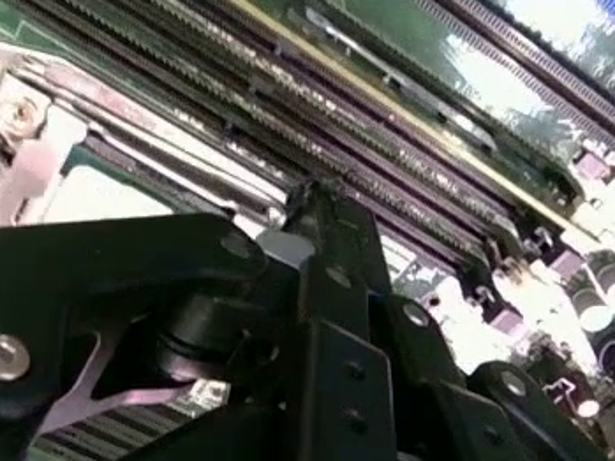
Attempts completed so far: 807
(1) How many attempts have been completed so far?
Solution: 807 attempts
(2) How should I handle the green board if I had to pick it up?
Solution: Hold it gently by the edges.
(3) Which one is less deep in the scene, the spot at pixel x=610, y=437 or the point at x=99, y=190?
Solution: the point at x=99, y=190
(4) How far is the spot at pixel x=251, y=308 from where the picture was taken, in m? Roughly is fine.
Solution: approx. 0.11 meters
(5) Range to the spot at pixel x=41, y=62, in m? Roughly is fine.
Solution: approx. 0.16 meters
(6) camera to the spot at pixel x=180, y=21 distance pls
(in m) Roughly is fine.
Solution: approx. 0.15 meters
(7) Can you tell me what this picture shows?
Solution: A black robotic gripper reaches in over a green computer circuit board with rows of long, dark memory-style slots running diagonally across it.
